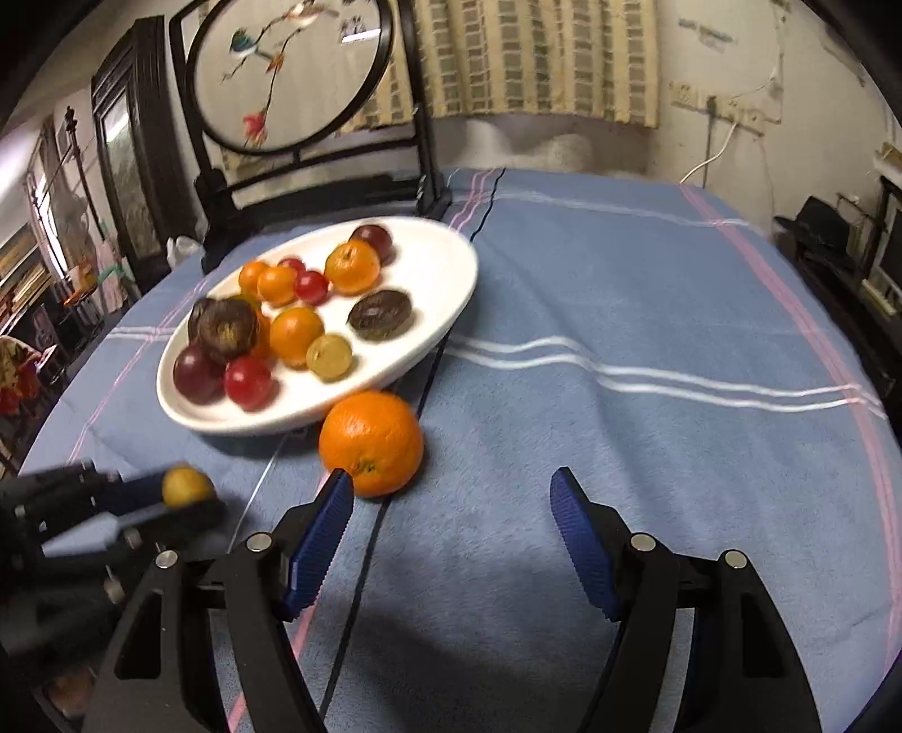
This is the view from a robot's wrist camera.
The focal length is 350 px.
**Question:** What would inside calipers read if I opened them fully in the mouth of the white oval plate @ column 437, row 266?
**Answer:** ~0.24 meters

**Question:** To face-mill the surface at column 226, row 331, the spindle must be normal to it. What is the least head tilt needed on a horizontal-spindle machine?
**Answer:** ~40 deg

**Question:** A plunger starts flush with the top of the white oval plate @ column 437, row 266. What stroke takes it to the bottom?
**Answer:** ~0.03 meters

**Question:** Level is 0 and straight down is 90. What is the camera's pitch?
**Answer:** ~44 deg

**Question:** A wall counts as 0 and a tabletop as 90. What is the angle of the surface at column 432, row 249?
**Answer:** ~47 deg

